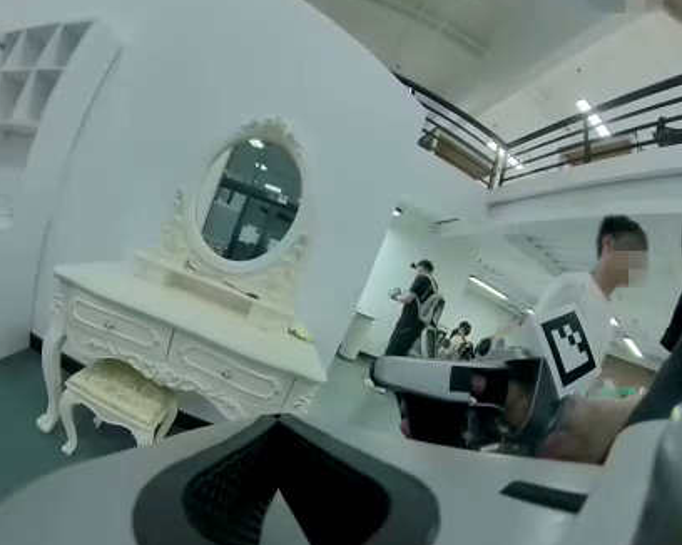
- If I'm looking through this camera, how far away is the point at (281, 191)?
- 110.5 cm
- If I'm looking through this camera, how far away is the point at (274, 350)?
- 76.2 cm
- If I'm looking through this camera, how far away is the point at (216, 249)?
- 103.4 cm
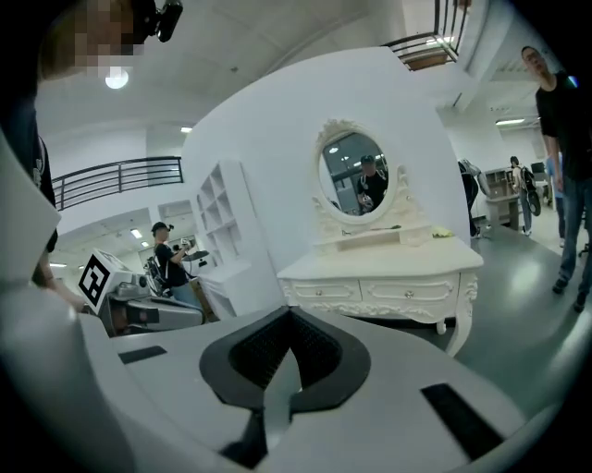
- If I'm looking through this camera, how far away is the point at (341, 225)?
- 88.6 cm
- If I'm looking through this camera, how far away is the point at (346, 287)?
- 58.3 cm
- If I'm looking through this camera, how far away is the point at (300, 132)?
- 87.2 cm
